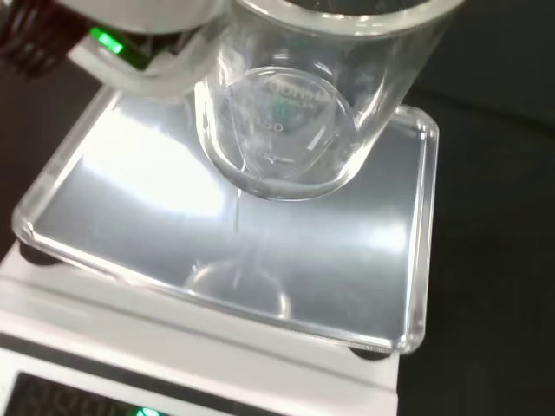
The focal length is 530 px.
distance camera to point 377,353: 24 centimeters.
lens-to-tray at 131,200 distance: 25 centimeters.
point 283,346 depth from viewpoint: 24 centimeters.
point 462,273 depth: 34 centimeters.
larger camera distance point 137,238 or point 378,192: Point 378,192.
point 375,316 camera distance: 24 centimeters.
